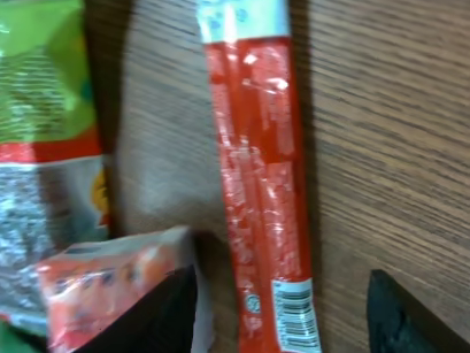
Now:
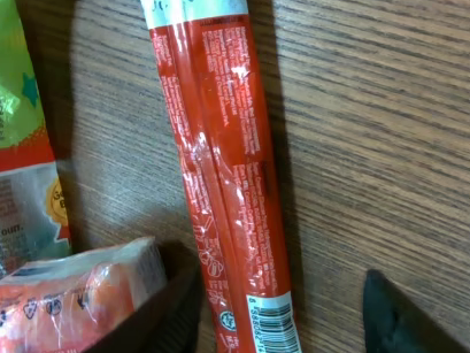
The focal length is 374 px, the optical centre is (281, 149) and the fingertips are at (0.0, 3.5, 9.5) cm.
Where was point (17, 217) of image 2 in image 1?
[68, 203]
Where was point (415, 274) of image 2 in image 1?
[422, 266]
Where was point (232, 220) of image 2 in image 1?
[264, 212]
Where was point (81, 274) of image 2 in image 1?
[130, 253]
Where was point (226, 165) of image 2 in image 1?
[263, 163]
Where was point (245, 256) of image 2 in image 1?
[273, 245]
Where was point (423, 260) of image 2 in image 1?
[429, 254]
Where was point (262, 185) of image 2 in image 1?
[292, 182]
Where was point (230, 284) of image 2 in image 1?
[258, 270]
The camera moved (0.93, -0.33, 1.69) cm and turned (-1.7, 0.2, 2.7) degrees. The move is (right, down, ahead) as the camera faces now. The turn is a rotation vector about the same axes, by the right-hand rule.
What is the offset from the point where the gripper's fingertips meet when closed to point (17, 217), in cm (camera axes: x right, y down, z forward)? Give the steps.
Same point in image 1: (68, 203)
Lens distortion: small
With the camera's turn undone = (68, 203) rotated by (1.7, -0.2, -2.7) degrees = (70, 202)
Disparity in x = 70 - 17 = 53 px
Pixels from centre = 70 - 281 = -211 px
Depth = (focal length * move right - pixels from centre * move ahead) / disparity = (374 * 0.93 - (-211) * 1.69) / 53 = (347.82 - (-356.59)) / 53 = 704.41 / 53 = 13.3 cm
Right of the camera = (x - centre x) * depth / focal length = (17 - 281) * 13.3 / 374 = -9.4 cm
Down from the camera = (y - centre y) * depth / focal length = (217 - 149) * 13.3 / 374 = 2.4 cm
From the fingertips = (right, down, depth) - fingertips = (-9.4, 2.4, 13.3) - (0.0, 3.5, 9.5) = (-9.4, -1.1, 3.8) cm
Would closing now pinch that exact spot? no
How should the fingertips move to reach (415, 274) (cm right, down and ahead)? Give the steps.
Same point in image 1: (422, 266)
Lens distortion: small
With the camera's turn undone = (422, 266) rotated by (1.7, -0.2, -2.7) degrees = (424, 247)
Disparity in y = 247 - 274 = -27 px
Pixels from centre = 247 - 149 = 98 px
Depth = (focal length * move down - pixels from centre * move ahead) / disparity = (374 * (-0.33) - 98 * 1.69) / (-27) = (-123.42 - 165.62) / (-27) = -289.04 / (-27) = 10.7 cm
Right of the camera = (x - centre x) * depth / focal length = (415 - 281) * 10.7 / 374 = 3.8 cm
Down from the camera = (y - centre y) * depth / focal length = (274 - 149) * 10.7 / 374 = 3.6 cm
From the fingertips = (right, down, depth) - fingertips = (3.8, 3.6, 10.7) - (0.0, 3.5, 9.5) = (3.8, 0.1, 1.2) cm
Would closing now pinch that exact spot? maybe
